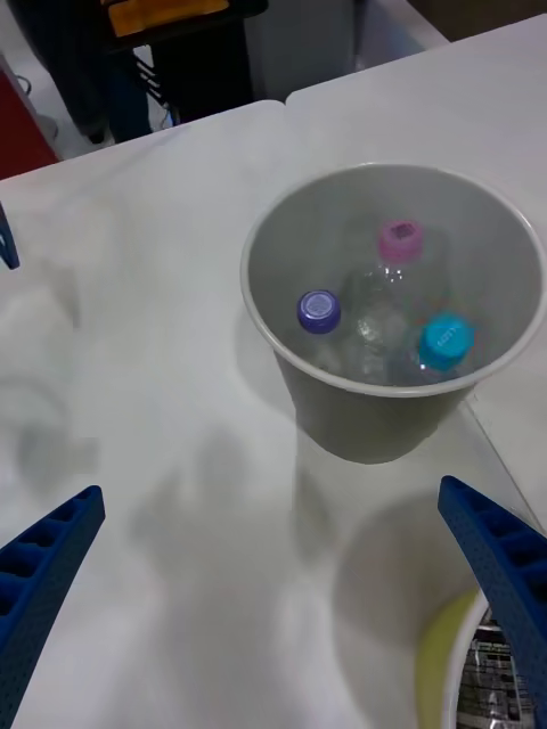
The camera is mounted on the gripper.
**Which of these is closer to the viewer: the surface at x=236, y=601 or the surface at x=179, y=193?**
the surface at x=236, y=601

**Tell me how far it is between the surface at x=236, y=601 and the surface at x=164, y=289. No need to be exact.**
39 centimetres

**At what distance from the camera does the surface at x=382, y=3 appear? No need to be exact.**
185 centimetres

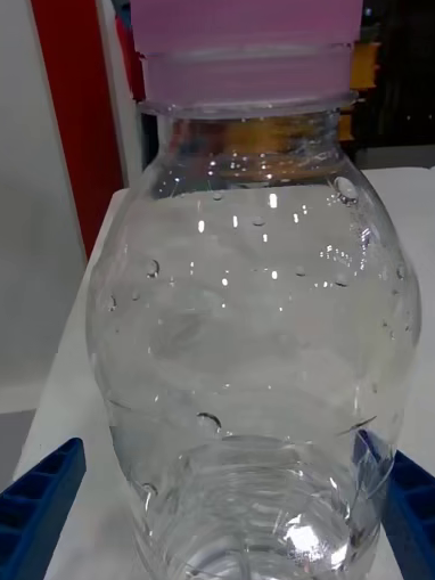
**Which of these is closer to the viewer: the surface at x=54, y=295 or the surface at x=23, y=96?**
the surface at x=23, y=96

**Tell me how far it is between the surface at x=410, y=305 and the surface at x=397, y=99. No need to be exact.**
134 centimetres

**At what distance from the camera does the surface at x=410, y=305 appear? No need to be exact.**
39 centimetres

